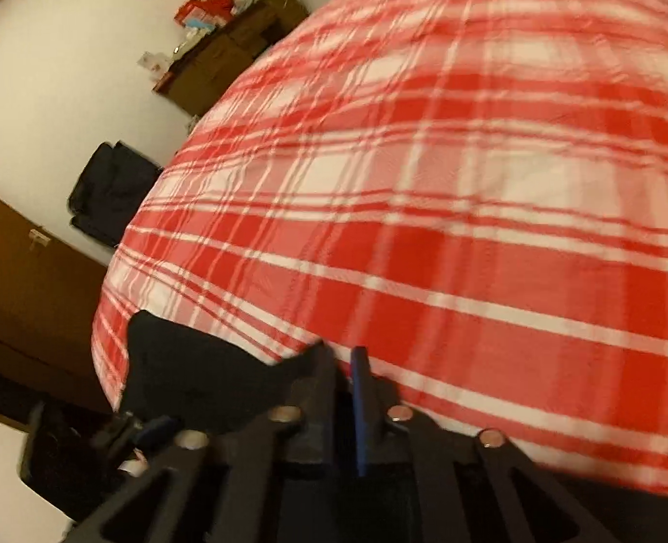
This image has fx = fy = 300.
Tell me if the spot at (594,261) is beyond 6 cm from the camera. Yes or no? Yes.
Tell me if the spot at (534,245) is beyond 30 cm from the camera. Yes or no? No.
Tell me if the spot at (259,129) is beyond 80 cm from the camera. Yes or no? No.
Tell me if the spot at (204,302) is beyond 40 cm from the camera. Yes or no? No.
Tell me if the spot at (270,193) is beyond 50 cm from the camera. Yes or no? No.
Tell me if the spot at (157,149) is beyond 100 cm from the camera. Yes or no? Yes.
